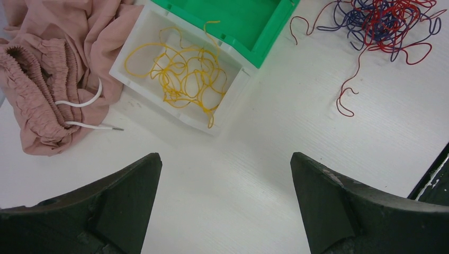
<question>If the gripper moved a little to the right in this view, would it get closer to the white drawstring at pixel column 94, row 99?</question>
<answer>No</answer>
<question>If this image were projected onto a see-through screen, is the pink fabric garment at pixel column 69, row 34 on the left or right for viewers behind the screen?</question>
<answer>Right</answer>
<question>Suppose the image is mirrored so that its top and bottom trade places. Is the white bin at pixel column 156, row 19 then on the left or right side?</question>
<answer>Left</answer>
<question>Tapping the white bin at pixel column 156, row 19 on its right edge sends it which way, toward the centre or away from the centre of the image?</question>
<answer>Away from the centre</answer>
